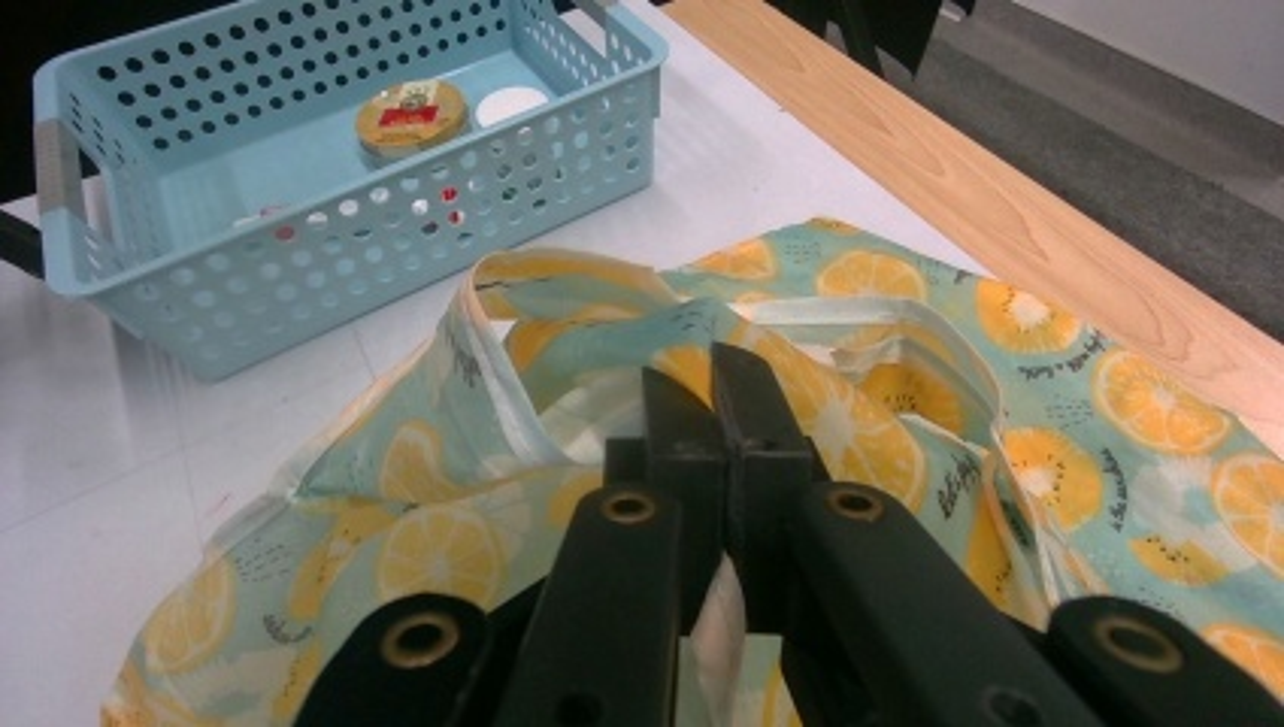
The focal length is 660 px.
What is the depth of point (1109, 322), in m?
0.344
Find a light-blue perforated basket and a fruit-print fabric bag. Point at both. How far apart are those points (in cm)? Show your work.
Light-blue perforated basket: pixel (264, 234), depth ≈ 28.4 cm
Fruit-print fabric bag: pixel (1088, 486), depth ≈ 26.6 cm
Offset across the image ≈ 36.1 cm
Depth offset = 28.4 - 26.6 = 1.8 cm
Total distance = √(offset across the image² + depth offset²) = √(36.1² + 1.8²) = 36.1 cm
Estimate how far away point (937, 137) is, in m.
0.438
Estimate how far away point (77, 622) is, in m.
0.269
